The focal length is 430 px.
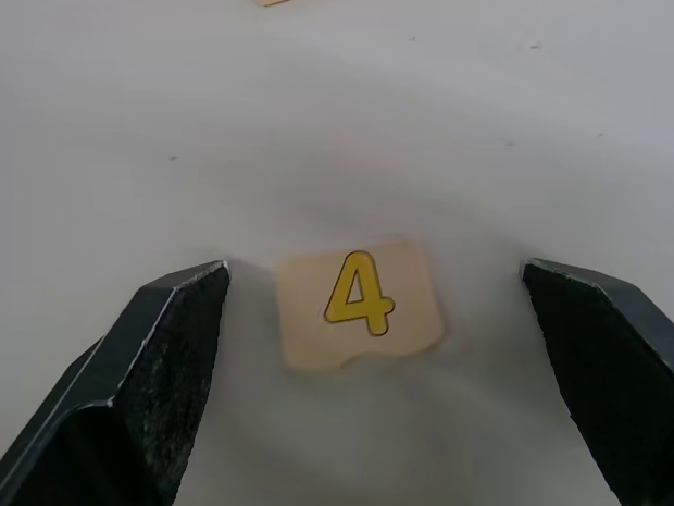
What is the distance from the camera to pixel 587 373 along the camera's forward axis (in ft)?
0.243

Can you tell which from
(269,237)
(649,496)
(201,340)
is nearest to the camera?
(649,496)

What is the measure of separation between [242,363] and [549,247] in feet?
0.255

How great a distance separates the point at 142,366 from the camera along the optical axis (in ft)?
0.198

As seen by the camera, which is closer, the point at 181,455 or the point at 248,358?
the point at 181,455

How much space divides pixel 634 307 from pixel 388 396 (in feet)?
0.155

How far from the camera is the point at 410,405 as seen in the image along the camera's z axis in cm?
8.7

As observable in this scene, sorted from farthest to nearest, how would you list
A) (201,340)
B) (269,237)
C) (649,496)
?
(269,237) → (201,340) → (649,496)

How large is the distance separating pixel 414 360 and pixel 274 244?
0.043 metres

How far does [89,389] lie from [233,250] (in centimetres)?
5.3

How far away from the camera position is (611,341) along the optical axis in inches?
2.68

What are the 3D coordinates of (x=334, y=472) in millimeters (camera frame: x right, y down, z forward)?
(-1, 42, 82)

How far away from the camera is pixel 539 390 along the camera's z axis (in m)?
0.088

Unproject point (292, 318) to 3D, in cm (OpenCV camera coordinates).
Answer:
(-1.0, 1.5, 9.7)

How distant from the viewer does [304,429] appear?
0.278 ft

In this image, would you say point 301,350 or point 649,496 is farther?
point 301,350

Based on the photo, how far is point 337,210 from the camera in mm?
110

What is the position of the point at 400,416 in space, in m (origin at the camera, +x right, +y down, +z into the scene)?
(0.013, 0.033, 0.086)

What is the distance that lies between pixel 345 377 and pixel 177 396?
0.114 feet

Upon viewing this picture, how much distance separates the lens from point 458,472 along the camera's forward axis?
3.16 inches

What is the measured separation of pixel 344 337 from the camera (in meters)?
0.094

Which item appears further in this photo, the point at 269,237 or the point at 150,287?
the point at 269,237
